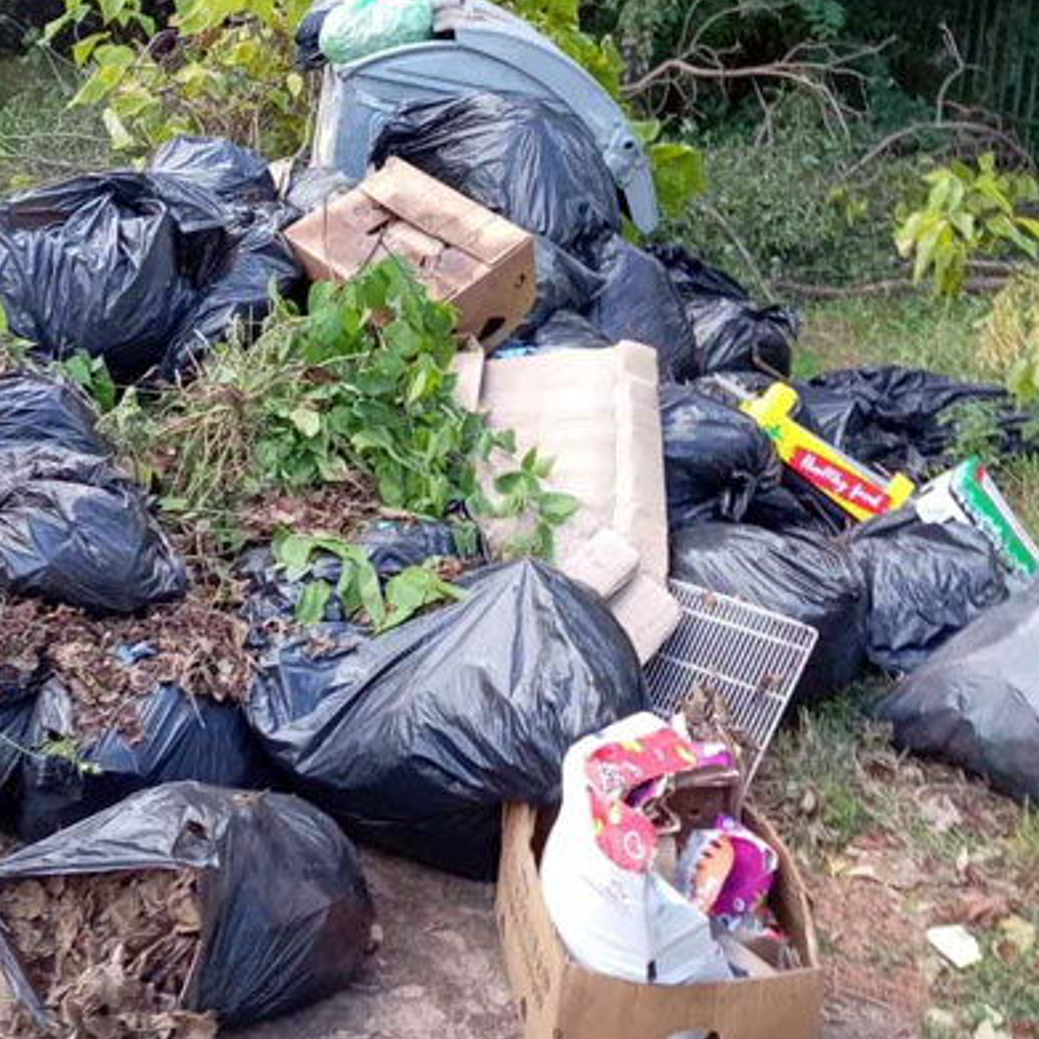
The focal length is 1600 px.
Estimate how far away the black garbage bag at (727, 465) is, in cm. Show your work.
Endpoints: (694, 383), (694, 522)
Physical size ≈ 31.9 cm
Size in the image = 522 − 383 = 139 px
Distance from the camera = focal length × physical size ÷ size in the image = 1600 × 31.9 ÷ 139 = 367.2 cm
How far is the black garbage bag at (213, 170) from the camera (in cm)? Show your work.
Endpoints: (157, 148), (278, 197)
Physical size ≈ 36.9 cm
Size in the image = √((278 − 157)² + (197 − 148)²) = 131 px
Distance from the camera = focal length × physical size ÷ size in the image = 1600 × 36.9 ÷ 131 = 450.7 cm
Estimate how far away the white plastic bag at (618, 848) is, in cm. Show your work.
Endpoints: (632, 715), (678, 984)
Physical size ≈ 38.3 cm
Size in the image = √((678 − 632)² + (984 − 715)²) = 273 px
Distance from the camera = focal length × physical size ÷ size in the image = 1600 × 38.3 ÷ 273 = 224.5 cm
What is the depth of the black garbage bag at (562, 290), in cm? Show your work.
Endpoints: (535, 237), (535, 332)
Physical size ≈ 25.9 cm
Size in the image = 332 − 237 = 95 px
Distance from the camera = focal length × physical size ÷ size in the image = 1600 × 25.9 ÷ 95 = 436.2 cm
